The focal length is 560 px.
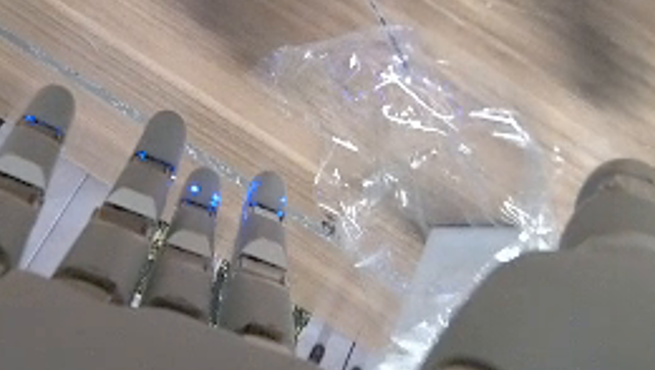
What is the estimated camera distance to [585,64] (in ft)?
0.50

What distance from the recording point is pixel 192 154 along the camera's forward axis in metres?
0.36

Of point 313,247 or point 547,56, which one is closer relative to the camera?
point 547,56

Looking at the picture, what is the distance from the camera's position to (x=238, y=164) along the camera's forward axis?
33.3 centimetres

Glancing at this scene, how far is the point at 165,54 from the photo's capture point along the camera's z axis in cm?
25.6

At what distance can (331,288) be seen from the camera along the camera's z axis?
0.47m

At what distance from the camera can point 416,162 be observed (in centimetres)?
22.4

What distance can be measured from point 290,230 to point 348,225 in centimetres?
9.9

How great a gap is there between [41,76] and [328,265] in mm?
243

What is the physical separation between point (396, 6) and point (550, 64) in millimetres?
44

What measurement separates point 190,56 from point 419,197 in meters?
0.12

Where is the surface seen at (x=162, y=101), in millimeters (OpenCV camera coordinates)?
(-95, -44, 307)

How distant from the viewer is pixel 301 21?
19.0 centimetres

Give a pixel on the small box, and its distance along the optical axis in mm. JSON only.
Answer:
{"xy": [464, 263], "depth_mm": 230}

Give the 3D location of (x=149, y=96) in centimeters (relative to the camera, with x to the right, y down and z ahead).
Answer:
(-10.3, -4.7, 31.0)

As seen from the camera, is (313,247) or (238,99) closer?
(238,99)

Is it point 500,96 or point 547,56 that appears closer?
point 547,56

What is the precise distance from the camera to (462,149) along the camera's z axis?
0.21 m
